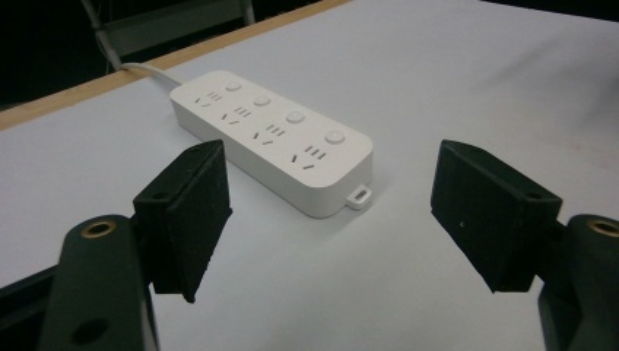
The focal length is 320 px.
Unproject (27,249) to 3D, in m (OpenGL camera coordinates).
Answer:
(-0.200, -0.052, -0.222)

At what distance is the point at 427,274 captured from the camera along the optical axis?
0.189 m

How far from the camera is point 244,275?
0.645 ft

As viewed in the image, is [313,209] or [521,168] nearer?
[313,209]

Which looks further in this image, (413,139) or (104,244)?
(413,139)

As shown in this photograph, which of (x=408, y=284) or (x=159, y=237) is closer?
(x=159, y=237)

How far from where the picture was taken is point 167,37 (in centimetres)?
161.2

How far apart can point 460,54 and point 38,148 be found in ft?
1.567

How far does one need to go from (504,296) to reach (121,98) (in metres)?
0.409

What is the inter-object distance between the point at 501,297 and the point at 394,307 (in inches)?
2.36

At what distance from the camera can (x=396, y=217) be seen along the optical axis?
0.220 m

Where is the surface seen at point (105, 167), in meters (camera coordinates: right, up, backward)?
(-0.182, 0.007, -0.281)

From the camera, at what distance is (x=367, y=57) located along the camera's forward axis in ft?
1.316

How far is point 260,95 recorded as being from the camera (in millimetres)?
288

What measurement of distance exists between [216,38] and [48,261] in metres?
0.408

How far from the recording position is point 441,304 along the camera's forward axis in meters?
0.175

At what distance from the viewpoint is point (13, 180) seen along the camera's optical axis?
0.278 metres
